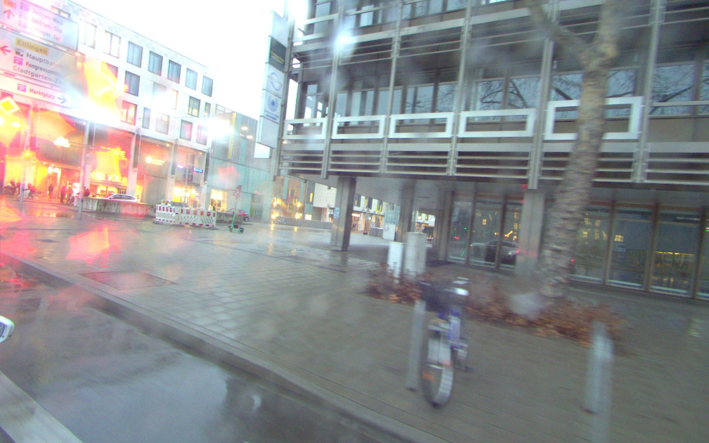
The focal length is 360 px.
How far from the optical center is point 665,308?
1008 cm

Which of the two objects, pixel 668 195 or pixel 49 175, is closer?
pixel 668 195

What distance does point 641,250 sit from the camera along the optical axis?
87.8 feet

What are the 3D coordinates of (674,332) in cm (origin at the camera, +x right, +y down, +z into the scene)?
(630, 192, 720)

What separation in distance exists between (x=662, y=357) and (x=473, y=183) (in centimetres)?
843

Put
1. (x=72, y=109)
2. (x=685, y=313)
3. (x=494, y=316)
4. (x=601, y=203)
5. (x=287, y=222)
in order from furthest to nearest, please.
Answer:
1. (x=287, y=222)
2. (x=601, y=203)
3. (x=72, y=109)
4. (x=685, y=313)
5. (x=494, y=316)

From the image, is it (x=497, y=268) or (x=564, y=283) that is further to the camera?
(x=497, y=268)

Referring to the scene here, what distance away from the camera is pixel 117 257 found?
8.37 meters

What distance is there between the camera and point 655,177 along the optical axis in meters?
10.3

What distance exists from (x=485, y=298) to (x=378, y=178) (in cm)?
822

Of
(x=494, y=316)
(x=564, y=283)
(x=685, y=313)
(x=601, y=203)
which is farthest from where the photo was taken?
(x=601, y=203)

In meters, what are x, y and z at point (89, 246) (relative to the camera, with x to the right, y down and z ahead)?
(-7.23, 0.40, 9.87)

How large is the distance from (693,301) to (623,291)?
1.84 m

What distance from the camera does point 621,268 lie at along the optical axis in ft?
89.5

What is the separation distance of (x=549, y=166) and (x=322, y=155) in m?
8.11

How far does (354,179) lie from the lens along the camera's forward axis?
15931 mm

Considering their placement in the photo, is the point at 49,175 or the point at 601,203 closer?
the point at 601,203

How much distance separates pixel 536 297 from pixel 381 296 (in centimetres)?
284

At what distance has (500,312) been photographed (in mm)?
6223

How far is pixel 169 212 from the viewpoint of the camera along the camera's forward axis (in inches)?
827

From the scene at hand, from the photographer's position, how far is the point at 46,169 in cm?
4677

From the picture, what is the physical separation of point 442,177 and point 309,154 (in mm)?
5463

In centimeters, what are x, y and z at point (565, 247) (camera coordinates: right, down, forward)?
(396, 29, 690)
